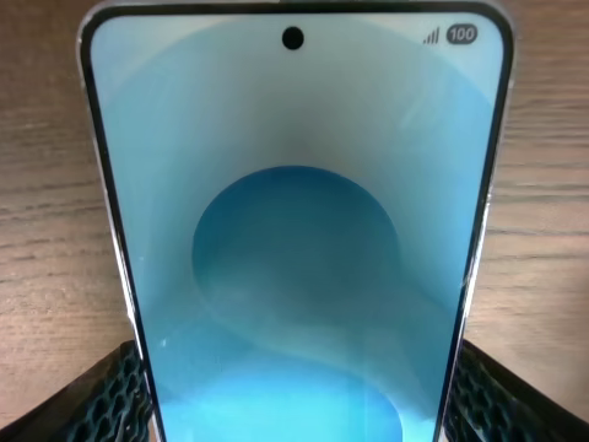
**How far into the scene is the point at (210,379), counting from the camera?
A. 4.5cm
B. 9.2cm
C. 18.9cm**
B. 9.2cm

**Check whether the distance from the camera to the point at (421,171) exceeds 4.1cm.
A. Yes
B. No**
A. Yes

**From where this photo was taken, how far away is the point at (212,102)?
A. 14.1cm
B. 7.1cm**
B. 7.1cm

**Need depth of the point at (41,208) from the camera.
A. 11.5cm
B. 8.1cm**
A. 11.5cm

